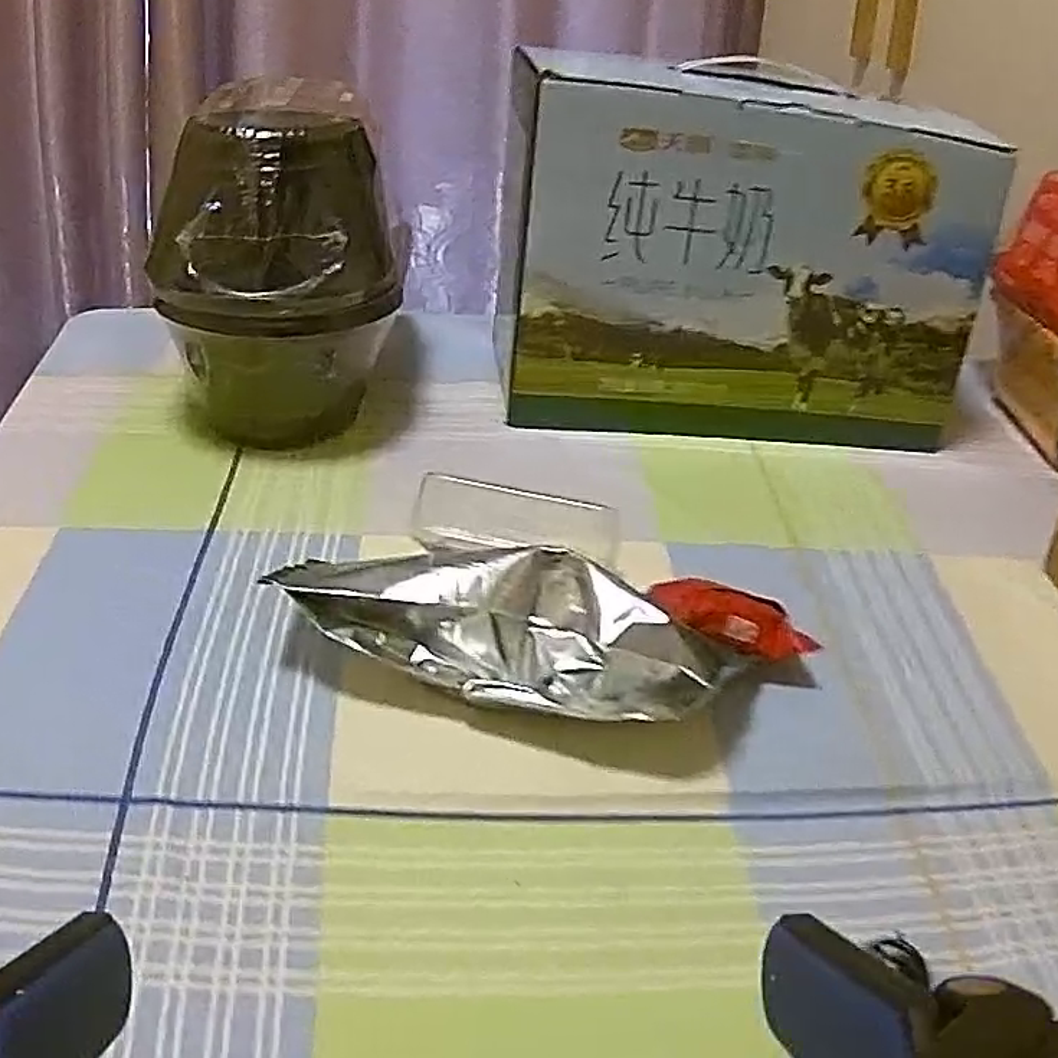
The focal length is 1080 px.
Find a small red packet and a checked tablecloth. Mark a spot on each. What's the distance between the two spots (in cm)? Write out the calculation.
Small red packet: pixel (737, 624), depth: about 41.8 cm
Checked tablecloth: pixel (471, 904), depth: about 34.1 cm
Gap across the image: about 14.3 cm
Depth gap = 41.8 - 34.1 = 7.7 cm
Distance = sqrt(gap across the image^2 + depth gap^2) = sqrt(14.3^2 + 7.7^2) = 16.2 cm
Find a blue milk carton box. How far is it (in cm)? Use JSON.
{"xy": [752, 256], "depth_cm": 52.5}
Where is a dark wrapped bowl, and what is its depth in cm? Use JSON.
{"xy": [277, 285], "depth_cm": 47.7}
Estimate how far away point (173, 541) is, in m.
0.486
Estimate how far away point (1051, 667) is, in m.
0.453
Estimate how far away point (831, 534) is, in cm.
52.8
